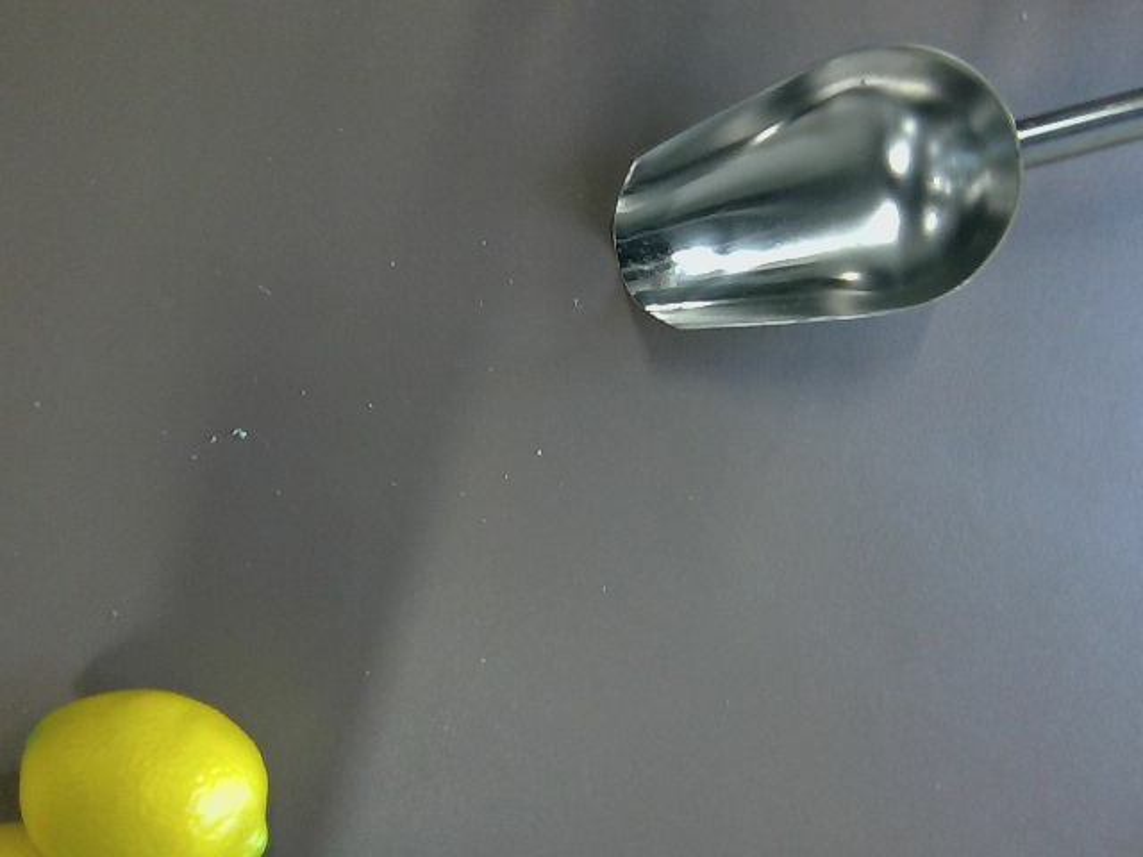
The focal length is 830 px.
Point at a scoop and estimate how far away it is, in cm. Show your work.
Pixel: (824, 188)
Opposite edges: (855, 52), (906, 308)
Size in pixels = √((906 - 855)² + (308 - 52)²) = 261 px
Actual size ≈ 9.6 cm
Depth = focal length × actual size / size in pixels = 830 × 9.6 / 261 = 30.5 cm
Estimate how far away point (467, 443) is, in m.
0.33
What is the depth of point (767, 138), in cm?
31.0
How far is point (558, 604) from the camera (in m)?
0.33
